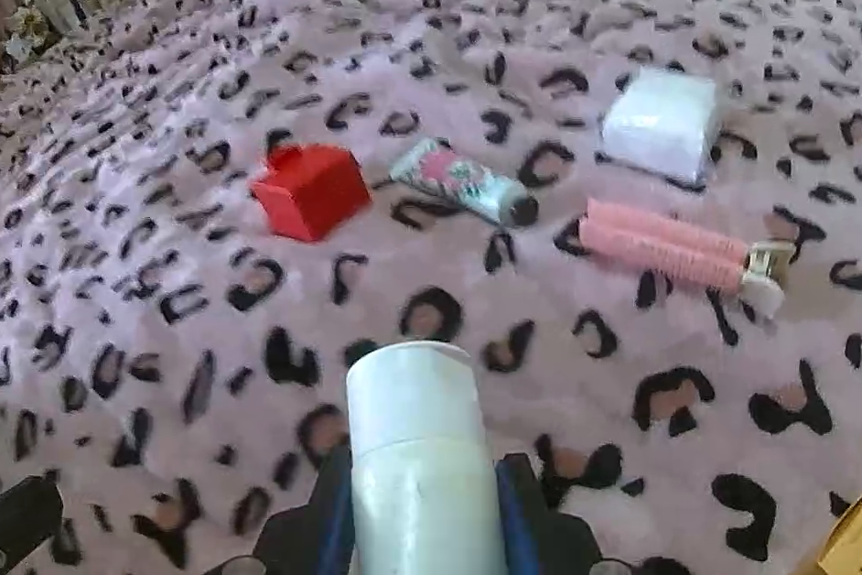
- Want the white tissue pack farther from the image centre? Push it from which side, left or right?
- left
- If a card slides sideways across the lens and the floral tube at x=464, y=183 is still visible after the white tissue pack is hidden, which side did the card come from, right or left?
- right
- If y counts upward from the bottom of the image, does max(y of the white tube at x=436, y=554, y of the floral tube at x=464, y=183) equal the y of the white tube at x=436, y=554?
- no
